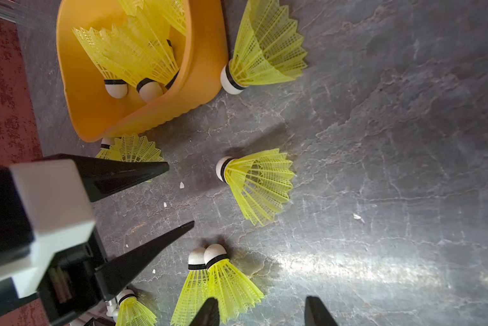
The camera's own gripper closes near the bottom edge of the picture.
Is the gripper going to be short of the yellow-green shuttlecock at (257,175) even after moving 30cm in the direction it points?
no
